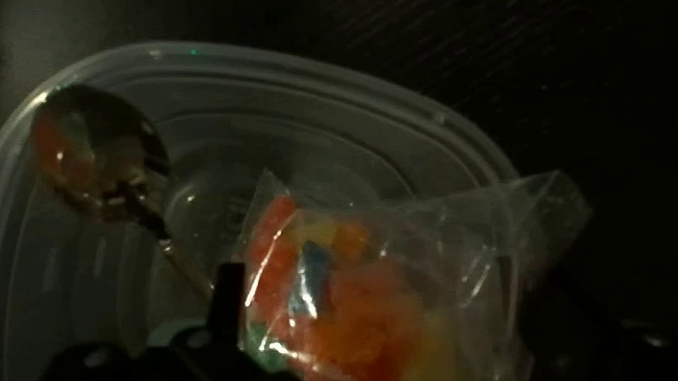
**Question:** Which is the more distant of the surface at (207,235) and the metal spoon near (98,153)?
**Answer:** surface at (207,235)

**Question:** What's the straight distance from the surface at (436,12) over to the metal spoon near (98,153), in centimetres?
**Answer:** 15.7

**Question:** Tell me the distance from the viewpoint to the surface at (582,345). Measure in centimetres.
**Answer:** 14.0

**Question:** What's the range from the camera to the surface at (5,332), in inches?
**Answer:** 6.0

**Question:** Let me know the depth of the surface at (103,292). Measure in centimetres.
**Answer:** 20.9

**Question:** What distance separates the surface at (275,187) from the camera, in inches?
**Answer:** 9.4

